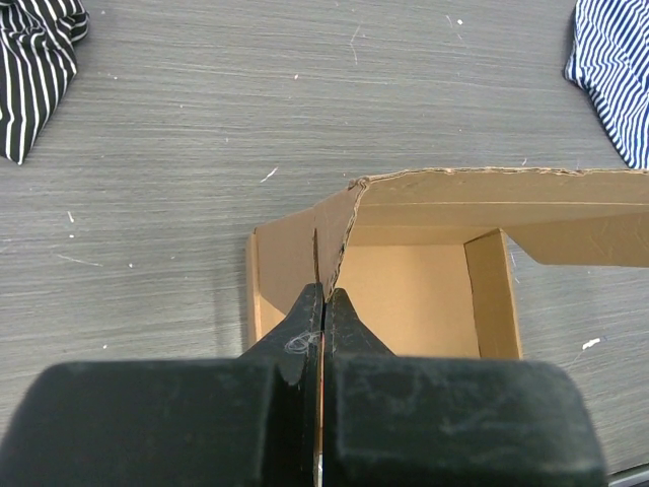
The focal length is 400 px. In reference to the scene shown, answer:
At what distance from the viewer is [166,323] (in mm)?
357

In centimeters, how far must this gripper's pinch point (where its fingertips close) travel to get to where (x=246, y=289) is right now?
24.6

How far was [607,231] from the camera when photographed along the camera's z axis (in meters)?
0.296

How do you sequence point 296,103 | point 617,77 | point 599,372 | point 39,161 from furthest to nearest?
1. point 617,77
2. point 599,372
3. point 296,103
4. point 39,161

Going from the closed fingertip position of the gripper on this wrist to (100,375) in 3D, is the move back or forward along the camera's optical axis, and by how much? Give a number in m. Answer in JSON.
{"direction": "back", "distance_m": 0.116}

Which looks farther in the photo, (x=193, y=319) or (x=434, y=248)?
(x=434, y=248)

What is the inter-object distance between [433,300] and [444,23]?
37.1 cm

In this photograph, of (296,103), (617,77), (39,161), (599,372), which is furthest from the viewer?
(617,77)

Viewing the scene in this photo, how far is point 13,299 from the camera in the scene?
0.326 metres

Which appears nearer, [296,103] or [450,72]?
[296,103]

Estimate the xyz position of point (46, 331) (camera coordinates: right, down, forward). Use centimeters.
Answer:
(-23.4, 7.2, 32.8)

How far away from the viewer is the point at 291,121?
1.419 ft

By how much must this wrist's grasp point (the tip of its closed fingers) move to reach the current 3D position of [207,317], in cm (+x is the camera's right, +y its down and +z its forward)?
(-10.7, 5.0, 21.9)

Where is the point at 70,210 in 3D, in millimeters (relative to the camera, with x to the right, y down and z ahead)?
(-228, -31, 351)

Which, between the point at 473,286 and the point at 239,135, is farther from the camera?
the point at 473,286

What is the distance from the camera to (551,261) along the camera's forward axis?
1.208ft

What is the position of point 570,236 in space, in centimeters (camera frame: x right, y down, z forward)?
(20.3, -0.7, 32.6)

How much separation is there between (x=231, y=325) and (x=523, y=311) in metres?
0.343

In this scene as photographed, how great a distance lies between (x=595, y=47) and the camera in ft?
1.948

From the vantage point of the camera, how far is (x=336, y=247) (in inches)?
5.16

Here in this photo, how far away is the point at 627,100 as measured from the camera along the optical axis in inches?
23.30

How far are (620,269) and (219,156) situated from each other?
0.543m

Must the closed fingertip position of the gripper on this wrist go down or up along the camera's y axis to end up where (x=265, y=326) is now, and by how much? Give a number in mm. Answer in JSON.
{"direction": "down", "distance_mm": 58}

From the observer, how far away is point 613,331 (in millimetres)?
513

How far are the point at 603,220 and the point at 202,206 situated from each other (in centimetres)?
34.0

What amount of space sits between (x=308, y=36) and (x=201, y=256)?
285mm

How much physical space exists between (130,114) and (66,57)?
67mm
